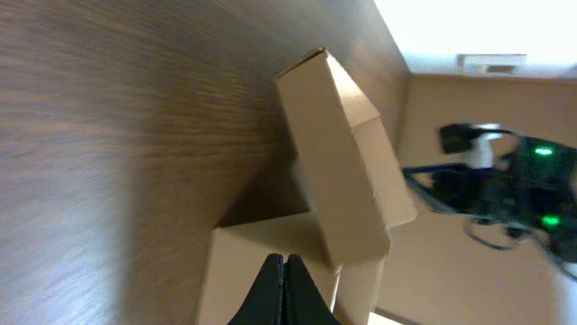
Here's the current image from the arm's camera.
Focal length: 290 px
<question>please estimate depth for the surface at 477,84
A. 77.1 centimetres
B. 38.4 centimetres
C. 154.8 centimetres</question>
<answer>A.</answer>
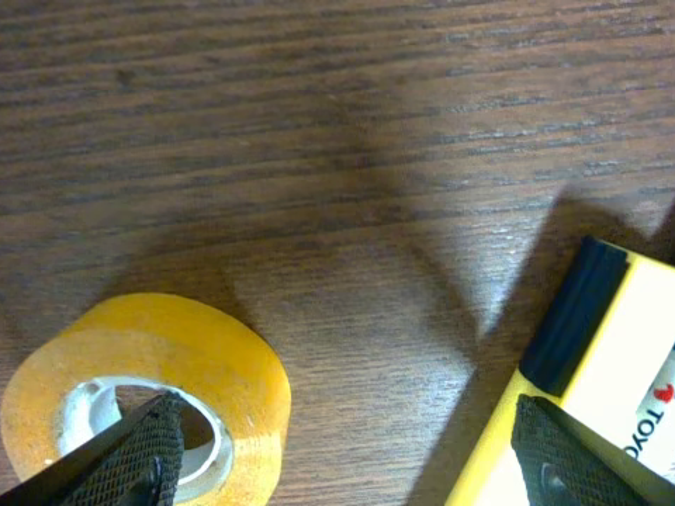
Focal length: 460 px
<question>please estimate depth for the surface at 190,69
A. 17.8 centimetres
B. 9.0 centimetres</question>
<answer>B.</answer>
